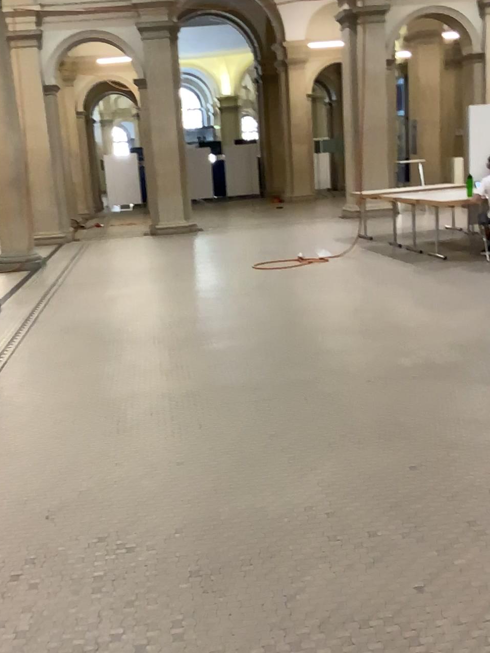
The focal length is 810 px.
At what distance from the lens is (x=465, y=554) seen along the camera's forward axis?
9.69 ft

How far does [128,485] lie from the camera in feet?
12.3

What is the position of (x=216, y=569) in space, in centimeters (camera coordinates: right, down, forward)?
(-10, 88, 295)

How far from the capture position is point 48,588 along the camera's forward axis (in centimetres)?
287

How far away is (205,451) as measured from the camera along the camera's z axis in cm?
412

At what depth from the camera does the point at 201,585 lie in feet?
9.35

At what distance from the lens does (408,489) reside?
3547mm

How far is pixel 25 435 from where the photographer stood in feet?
14.8

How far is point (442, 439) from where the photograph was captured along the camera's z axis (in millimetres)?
4095

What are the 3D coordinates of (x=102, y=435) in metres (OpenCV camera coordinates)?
(-0.79, 0.60, 4.43)

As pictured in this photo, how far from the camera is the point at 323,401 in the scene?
4.78 metres
